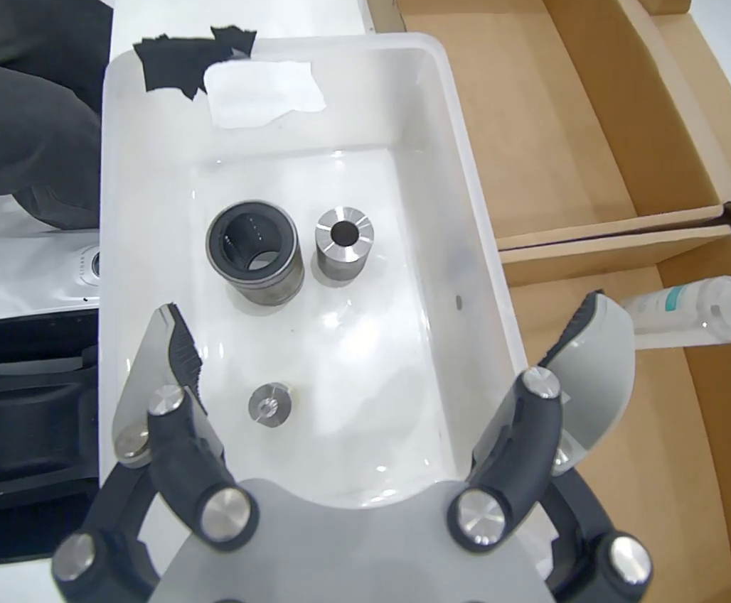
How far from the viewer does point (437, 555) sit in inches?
2.16

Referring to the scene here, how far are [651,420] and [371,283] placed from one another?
25.3 cm

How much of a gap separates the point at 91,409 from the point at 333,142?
543mm

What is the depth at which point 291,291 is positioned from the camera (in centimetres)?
24.1

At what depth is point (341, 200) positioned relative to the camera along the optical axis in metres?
0.277

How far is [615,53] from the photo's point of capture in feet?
0.926

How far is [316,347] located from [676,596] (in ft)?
1.123

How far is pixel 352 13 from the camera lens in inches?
12.50

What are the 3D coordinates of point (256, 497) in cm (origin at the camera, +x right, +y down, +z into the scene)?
(-2.0, 3.5, 6.2)

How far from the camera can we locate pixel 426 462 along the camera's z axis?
0.813ft

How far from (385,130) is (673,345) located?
26.0 cm

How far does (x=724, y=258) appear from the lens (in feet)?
0.772

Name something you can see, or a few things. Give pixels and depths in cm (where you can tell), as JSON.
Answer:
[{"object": "black bearing ring", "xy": [254, 260]}, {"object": "clear plastic bin", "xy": [472, 204]}, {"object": "bore", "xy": [344, 241], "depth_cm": 23.1}, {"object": "white spray bottle", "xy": [709, 305], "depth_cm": 18.2}]

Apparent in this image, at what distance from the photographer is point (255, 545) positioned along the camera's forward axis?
0.056 m

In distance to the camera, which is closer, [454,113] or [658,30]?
[454,113]

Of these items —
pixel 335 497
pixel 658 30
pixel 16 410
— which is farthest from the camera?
pixel 16 410

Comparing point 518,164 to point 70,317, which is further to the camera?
point 70,317

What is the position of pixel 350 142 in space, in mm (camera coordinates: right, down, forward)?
(-14, -134, 277)
